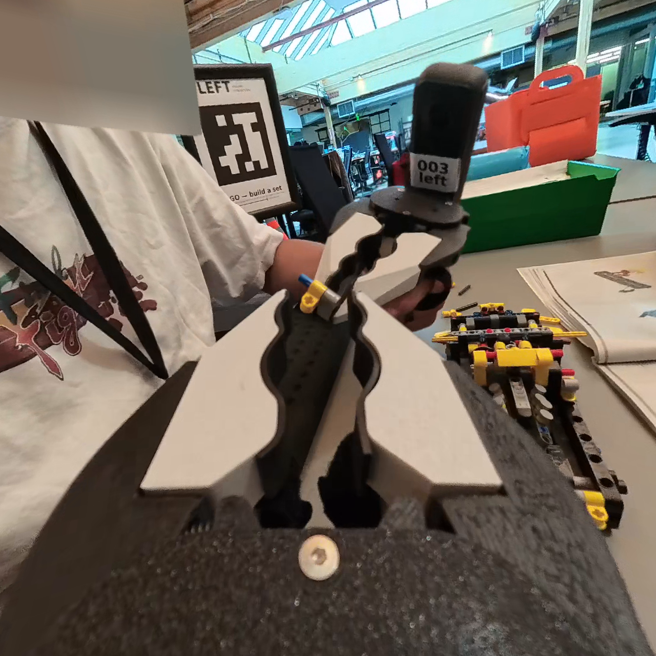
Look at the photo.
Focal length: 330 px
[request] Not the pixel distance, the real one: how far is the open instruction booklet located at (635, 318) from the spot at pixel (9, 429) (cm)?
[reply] 52.9 cm
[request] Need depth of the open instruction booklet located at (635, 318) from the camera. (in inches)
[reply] 12.7 in
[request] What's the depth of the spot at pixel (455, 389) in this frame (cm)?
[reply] 8.5 cm
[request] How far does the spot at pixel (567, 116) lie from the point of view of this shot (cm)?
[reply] 120.5 cm
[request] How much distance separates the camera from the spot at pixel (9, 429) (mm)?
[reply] 223 mm
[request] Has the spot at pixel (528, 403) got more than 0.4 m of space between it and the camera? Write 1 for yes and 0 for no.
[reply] 0
